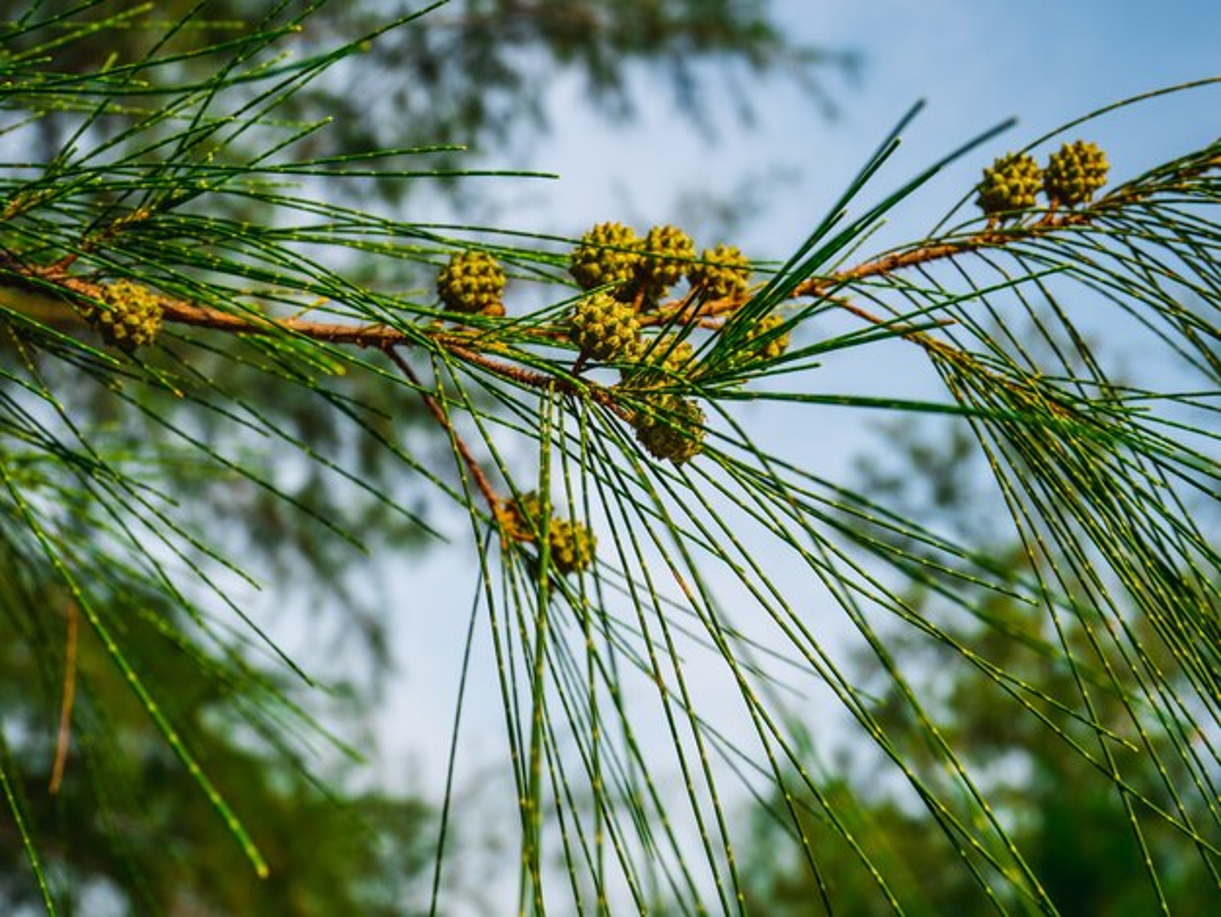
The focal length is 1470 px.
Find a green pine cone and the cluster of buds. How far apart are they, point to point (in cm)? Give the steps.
Green pine cone: at (125, 315), depth ~ 26.3 cm
Cluster of buds: at (656, 264), depth ~ 27.5 cm
Difference in the image plane ~ 9.6 cm
Depth difference = 27.5 - 26.3 = 1.2 cm
Total distance = sqrt(difference in the image plane**2 + depth difference**2) = sqrt(9.6**2 + 1.2**2) = 9.7 cm
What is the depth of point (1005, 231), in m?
0.284
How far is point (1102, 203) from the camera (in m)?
0.287
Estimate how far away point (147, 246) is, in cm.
27.2
